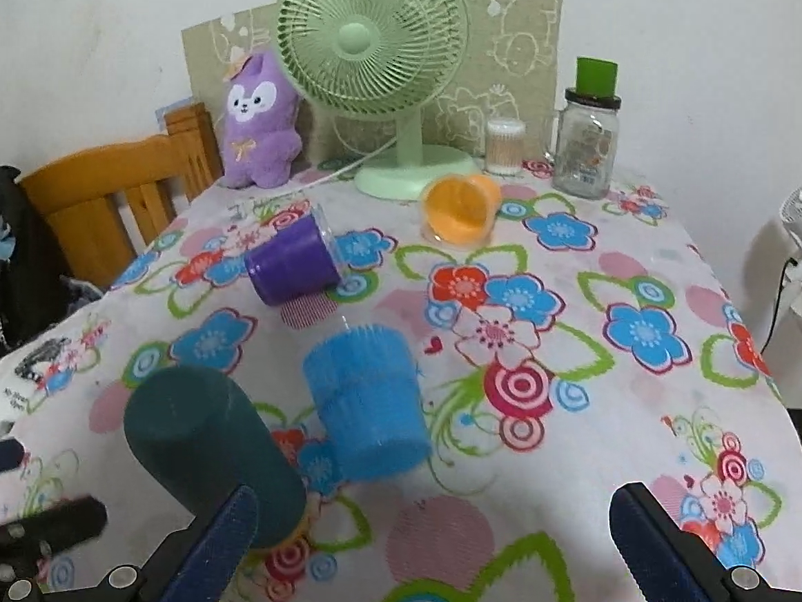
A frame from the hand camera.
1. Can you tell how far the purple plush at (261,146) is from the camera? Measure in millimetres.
520mm
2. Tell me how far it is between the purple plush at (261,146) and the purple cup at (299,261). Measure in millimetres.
326mm
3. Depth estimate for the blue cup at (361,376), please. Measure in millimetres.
227mm
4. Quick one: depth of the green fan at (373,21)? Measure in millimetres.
310mm
